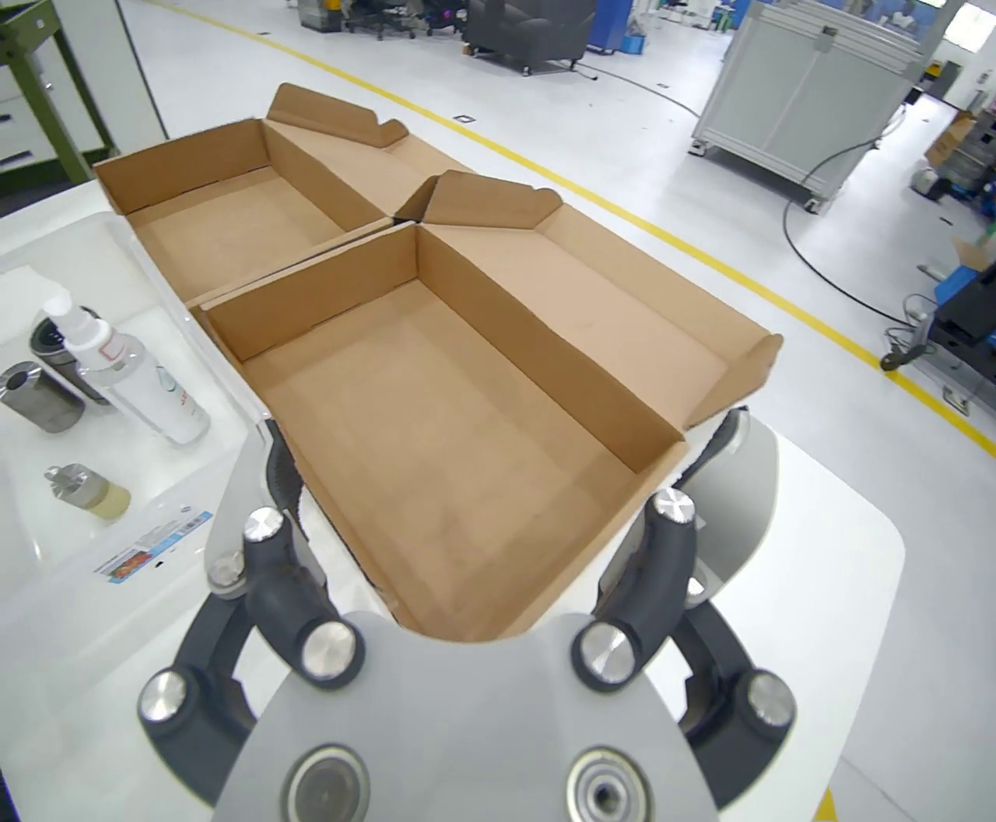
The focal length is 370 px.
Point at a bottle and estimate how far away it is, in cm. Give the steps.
Location: (125, 374)
Opposite edges: (99, 392), (145, 348)
Apparent size = sqrt((145 - 99)^2 + (392 - 348)^2) = 64 px
True size: about 4.0 cm
Depth = focal length * true size / apparent size = 370 * 4.0 / 64 = 23.1 cm
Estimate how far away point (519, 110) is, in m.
2.526
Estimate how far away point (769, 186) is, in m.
2.296
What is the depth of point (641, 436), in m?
0.294
